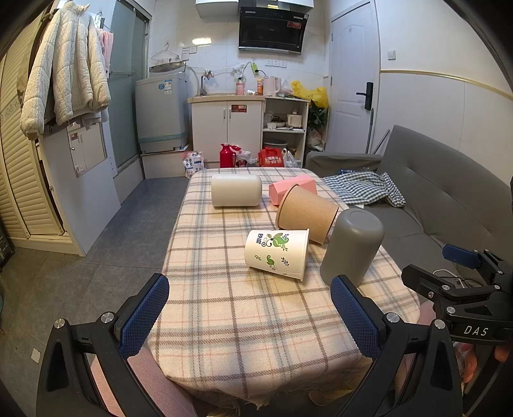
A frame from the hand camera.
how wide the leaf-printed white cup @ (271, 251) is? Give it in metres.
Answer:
0.056 metres.
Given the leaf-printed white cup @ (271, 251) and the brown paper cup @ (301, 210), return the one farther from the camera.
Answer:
The brown paper cup.
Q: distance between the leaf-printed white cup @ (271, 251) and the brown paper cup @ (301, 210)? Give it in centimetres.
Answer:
9.8 centimetres.
